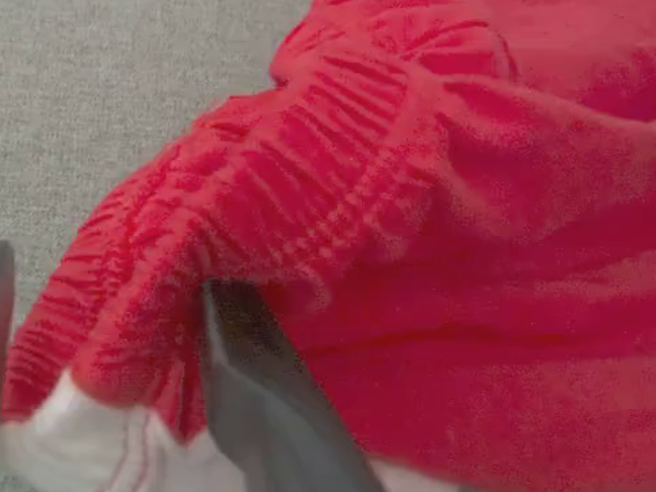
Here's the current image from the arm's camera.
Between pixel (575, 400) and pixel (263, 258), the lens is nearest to pixel (263, 258).
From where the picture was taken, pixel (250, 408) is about 82 mm away.
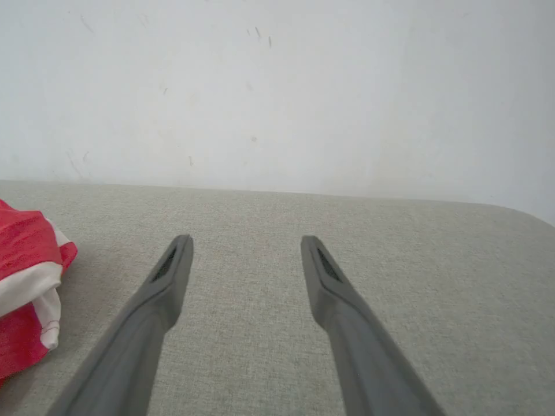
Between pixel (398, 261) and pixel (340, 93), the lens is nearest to pixel (398, 261).
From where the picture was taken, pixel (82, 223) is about 311 mm away.
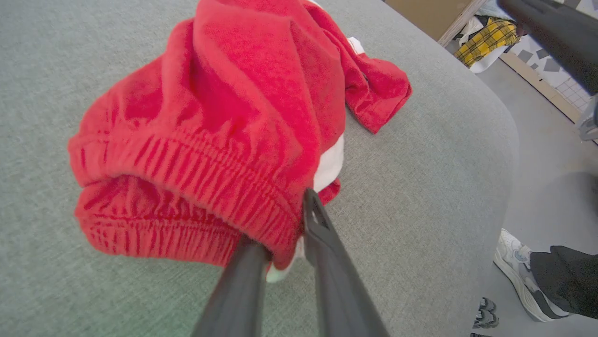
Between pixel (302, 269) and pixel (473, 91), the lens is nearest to pixel (302, 269).
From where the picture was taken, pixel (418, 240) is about 169 mm away.
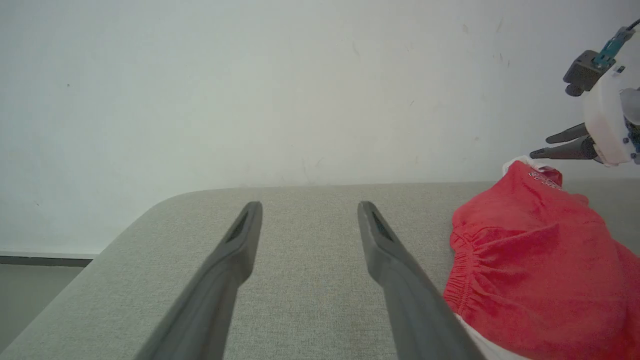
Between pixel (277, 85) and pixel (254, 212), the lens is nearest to pixel (254, 212).
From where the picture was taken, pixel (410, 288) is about 66 mm away.
